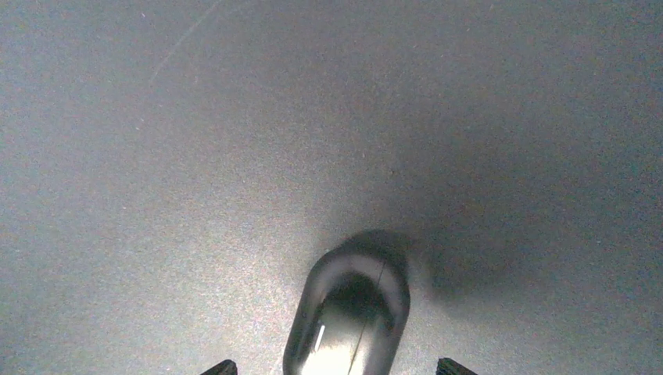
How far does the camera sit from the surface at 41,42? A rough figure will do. The camera is 0.17 meters from the surface at 41,42.
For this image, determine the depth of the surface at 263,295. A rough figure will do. 0.15 meters.
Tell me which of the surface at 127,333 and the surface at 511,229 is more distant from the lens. It's the surface at 127,333.
